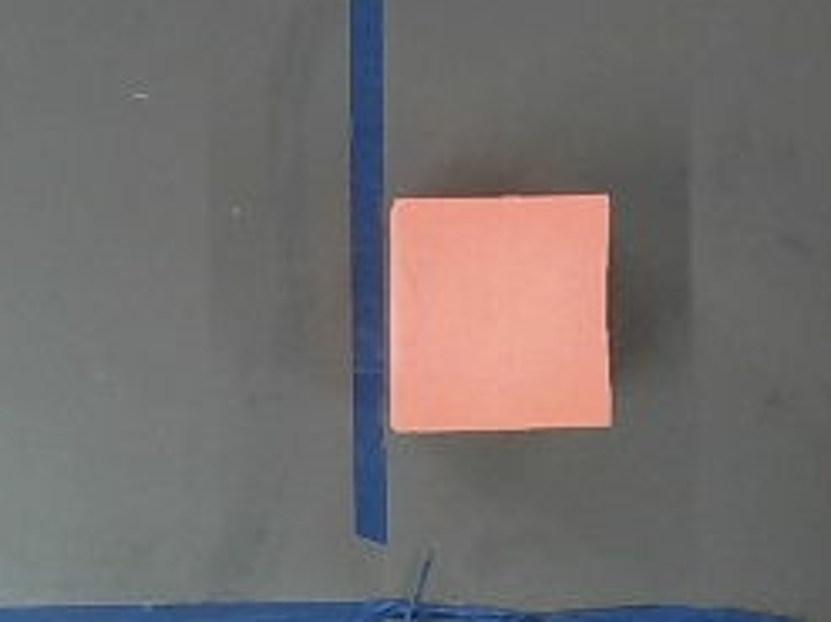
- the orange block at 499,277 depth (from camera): 420 mm
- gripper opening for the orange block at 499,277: 57 mm
